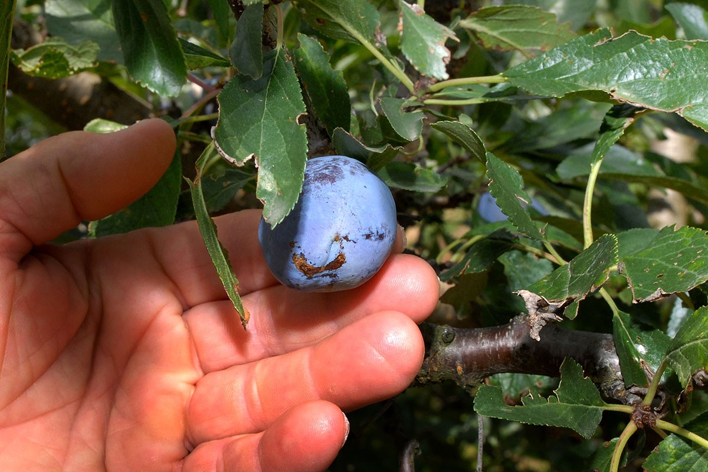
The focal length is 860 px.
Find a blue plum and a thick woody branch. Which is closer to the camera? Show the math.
Blue plum: at (332, 228), depth: about 24.6 cm
Thick woody branch: at (520, 354), depth: about 28.5 cm
Depths: 24.6 < 28.5
Closer: blue plum
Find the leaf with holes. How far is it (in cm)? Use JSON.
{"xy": [266, 132], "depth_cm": 24.1}
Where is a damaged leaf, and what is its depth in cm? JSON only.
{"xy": [551, 410], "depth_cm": 25.9}
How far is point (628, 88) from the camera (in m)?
0.262
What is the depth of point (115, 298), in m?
0.316
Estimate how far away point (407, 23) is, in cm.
27.8
